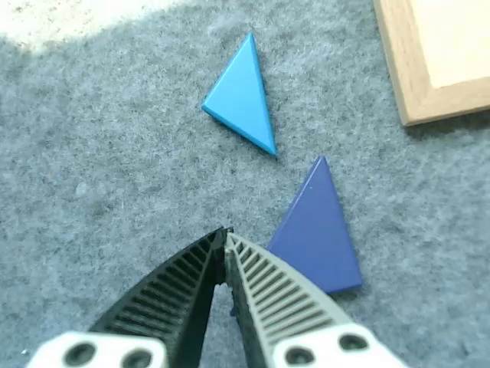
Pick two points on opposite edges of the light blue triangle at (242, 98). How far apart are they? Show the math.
True size ≈ 2.4 cm
Endpoints: (202, 106), (265, 94)
Size in pixels = √((265 - 202)² + (106 - 94)²) = 64 px
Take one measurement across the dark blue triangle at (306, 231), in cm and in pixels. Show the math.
True size ≈ 2.7 cm
Endpoints: (269, 243), (344, 220)
Size in pixels = √((344 - 269)² + (243 - 220)²) = 78 px
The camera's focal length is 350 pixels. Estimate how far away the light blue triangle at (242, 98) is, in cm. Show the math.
Distance = focal length × true size / size in pixels = 350 × 2.4 / 64 = 13.1 cm
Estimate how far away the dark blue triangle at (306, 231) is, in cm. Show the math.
Distance = focal length × true size / size in pixels = 350 × 2.7 / 78 = 12.1 cm
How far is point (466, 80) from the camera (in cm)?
11.8
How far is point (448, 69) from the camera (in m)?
0.118
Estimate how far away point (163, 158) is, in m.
0.143
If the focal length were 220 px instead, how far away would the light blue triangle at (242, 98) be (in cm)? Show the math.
Distance = focal length × true size / size in pixels = 220 × 2.4 / 64 = 8.2 cm
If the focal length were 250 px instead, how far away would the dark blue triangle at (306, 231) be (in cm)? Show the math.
Distance = focal length × true size / size in pixels = 250 × 2.7 / 78 = 8.7 cm
